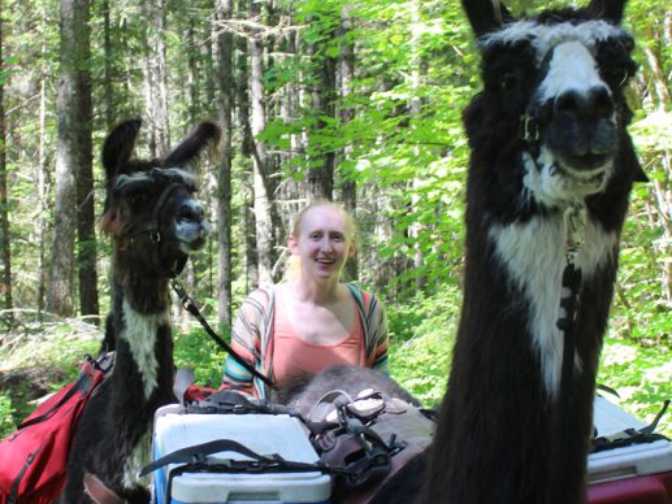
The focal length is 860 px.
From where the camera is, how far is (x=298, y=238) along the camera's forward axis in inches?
177

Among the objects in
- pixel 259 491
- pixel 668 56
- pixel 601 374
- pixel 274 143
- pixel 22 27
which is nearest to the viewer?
pixel 259 491

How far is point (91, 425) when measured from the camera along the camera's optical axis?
439 cm

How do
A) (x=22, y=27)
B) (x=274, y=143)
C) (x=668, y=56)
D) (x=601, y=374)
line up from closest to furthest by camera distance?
(x=601, y=374) → (x=668, y=56) → (x=274, y=143) → (x=22, y=27)

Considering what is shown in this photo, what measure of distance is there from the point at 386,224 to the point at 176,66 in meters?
8.57

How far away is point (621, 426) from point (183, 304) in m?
2.12

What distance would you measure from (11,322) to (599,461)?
12.9m

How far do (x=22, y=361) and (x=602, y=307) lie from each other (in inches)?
407

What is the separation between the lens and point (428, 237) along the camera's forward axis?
9669mm

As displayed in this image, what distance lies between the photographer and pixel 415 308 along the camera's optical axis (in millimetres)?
13758

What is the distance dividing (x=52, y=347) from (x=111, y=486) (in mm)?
7783

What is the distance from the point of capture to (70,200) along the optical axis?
13501mm

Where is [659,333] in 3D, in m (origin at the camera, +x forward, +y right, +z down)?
(8.92, 3.18, 0.80)

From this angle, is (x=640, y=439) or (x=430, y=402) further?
(x=430, y=402)

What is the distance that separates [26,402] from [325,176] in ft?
15.6

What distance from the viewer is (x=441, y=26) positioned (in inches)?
356

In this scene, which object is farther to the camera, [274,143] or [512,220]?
[274,143]

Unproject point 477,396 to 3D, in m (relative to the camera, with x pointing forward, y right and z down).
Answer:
(2.00, 0.32, 0.33)

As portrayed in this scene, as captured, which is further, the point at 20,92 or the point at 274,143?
the point at 20,92

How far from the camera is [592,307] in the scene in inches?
78.7

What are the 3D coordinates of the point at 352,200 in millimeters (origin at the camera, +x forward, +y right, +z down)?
(17653, 320, -1046)

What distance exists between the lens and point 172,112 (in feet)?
88.8

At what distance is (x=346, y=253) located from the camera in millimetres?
4398
